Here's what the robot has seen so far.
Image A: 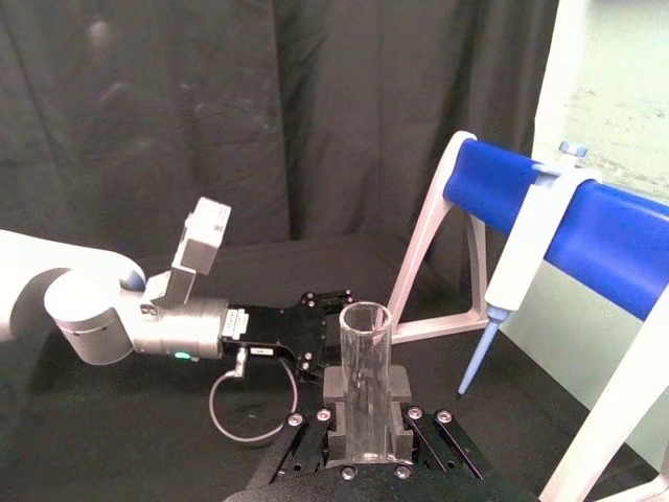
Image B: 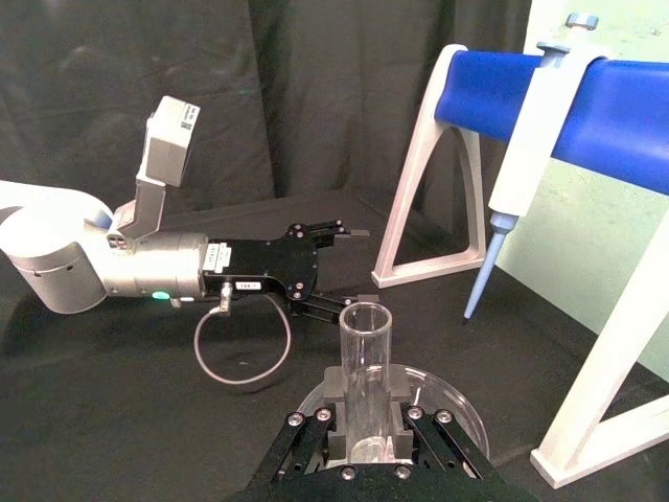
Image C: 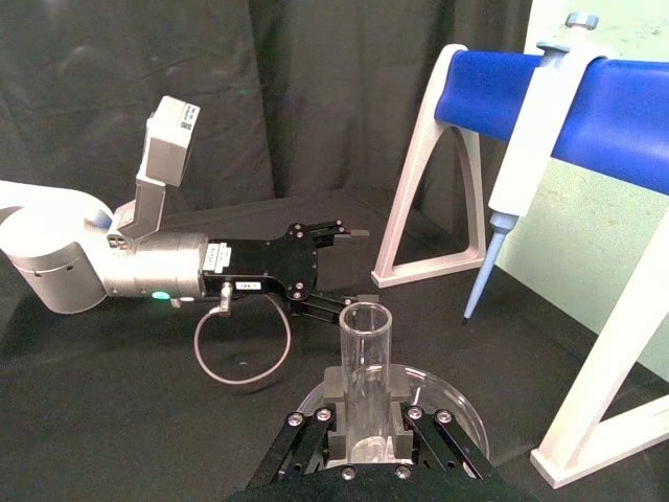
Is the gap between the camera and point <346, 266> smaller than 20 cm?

Nope.

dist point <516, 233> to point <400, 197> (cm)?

56 cm.

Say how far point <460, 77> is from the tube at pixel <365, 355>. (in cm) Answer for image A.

75 cm.

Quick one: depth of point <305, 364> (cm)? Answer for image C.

41 cm.

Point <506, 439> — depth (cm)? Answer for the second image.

34 cm.

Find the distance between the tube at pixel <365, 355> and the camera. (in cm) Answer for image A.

13 cm.

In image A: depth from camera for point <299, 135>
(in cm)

75 cm.

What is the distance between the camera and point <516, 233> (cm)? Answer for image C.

93 cm.

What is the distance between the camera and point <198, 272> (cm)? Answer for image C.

34 cm.

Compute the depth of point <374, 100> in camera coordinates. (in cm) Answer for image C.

77 cm.

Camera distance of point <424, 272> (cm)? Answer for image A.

73 cm.

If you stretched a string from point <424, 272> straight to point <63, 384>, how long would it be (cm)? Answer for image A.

55 cm.

